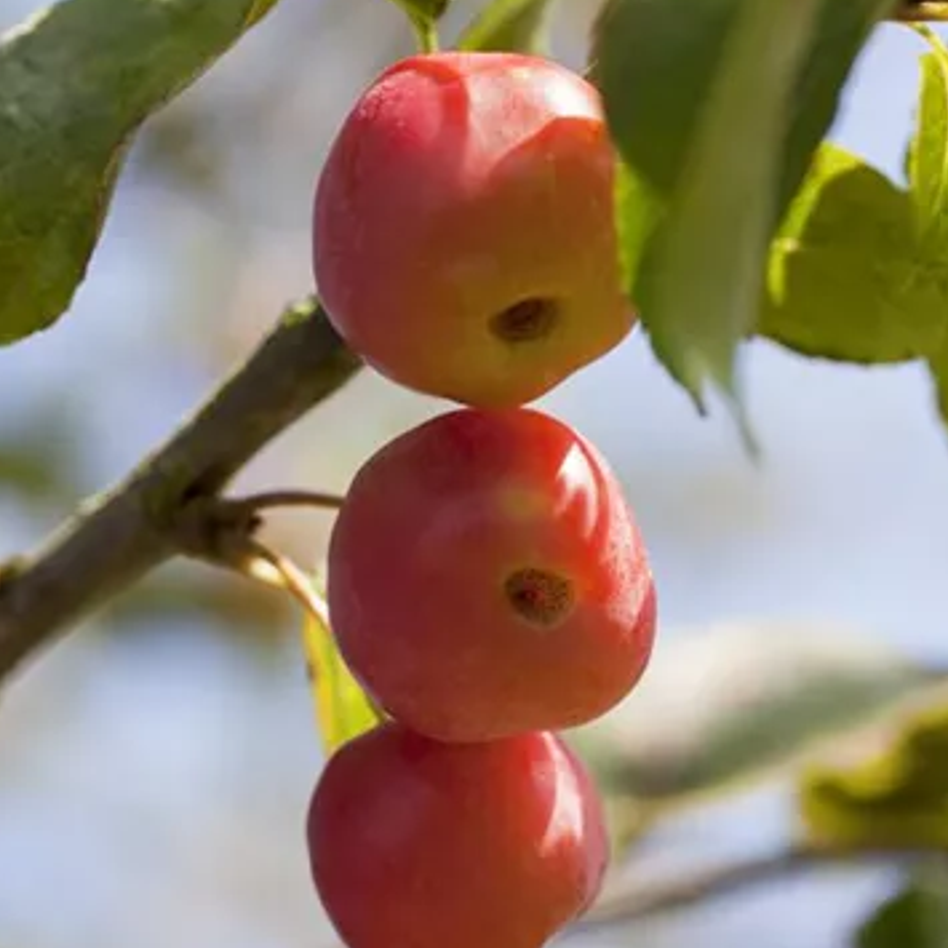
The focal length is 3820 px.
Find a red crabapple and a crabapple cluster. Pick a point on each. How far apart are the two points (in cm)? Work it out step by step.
Red crabapple: at (474, 228), depth ≈ 28.8 cm
Crabapple cluster: at (476, 519), depth ≈ 30.2 cm
Offset in the image plane ≈ 2.2 cm
Depth offset = 30.2 - 28.8 = 1.4 cm
Distance = √(offset in the image plane² + depth offset²) = √(2.2² + 1.4²) = 2.6 cm
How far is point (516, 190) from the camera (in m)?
0.290
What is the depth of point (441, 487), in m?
0.304
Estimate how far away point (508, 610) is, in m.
0.304
